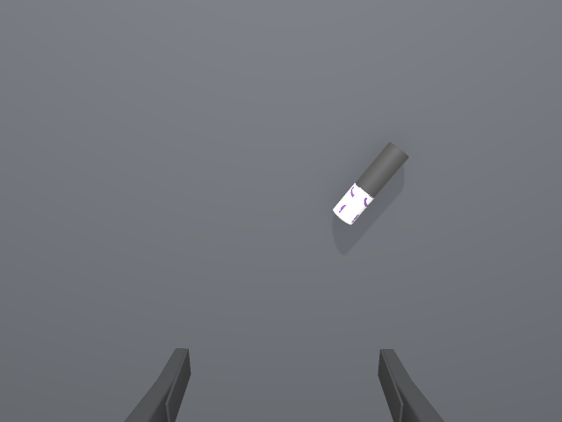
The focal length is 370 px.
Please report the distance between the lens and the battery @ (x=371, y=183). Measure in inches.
10.5 inches

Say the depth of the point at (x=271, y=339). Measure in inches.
13.1 inches

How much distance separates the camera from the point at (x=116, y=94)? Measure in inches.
10.4 inches

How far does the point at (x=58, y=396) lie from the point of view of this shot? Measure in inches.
14.0 inches

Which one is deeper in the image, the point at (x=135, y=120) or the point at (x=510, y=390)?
the point at (x=510, y=390)

